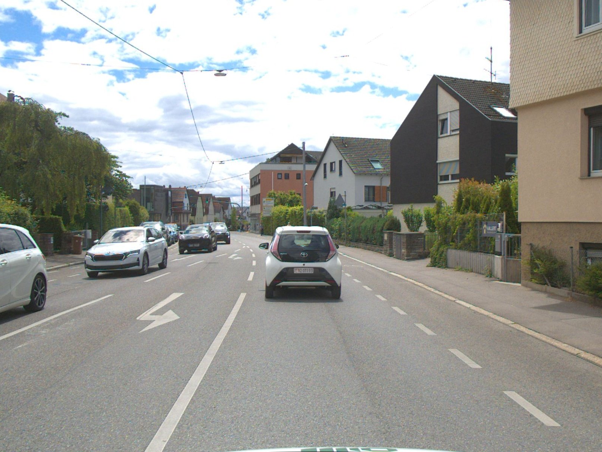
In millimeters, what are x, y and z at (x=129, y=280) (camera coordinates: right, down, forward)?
(-4782, 1451, 17088)

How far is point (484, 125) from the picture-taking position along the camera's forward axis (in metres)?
34.1

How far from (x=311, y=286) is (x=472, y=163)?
2540 centimetres

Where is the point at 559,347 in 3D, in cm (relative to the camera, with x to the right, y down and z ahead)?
(334, 149, 777)

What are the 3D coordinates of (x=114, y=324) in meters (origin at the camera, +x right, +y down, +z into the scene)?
(-2.86, 1.44, 9.38)

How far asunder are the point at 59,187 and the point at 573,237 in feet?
90.2

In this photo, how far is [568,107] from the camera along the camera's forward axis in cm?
1275

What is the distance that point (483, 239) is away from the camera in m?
17.6

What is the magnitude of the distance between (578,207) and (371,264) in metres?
11.9

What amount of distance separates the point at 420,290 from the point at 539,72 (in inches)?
214

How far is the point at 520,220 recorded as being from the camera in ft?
46.0

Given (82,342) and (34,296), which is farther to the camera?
(34,296)

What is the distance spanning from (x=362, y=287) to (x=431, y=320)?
527 cm

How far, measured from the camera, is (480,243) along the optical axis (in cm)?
1776

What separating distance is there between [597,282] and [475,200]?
8443 mm

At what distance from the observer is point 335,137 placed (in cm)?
6952

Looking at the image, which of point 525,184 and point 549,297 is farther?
point 525,184

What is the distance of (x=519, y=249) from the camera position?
15.7 meters

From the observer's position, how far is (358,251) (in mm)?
33199

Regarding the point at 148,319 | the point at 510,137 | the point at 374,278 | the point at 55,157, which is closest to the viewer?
the point at 148,319

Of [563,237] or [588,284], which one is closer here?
[588,284]

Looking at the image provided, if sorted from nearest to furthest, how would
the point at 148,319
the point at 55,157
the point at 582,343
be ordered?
1. the point at 582,343
2. the point at 148,319
3. the point at 55,157

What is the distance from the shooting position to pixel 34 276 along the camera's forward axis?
10.8 meters
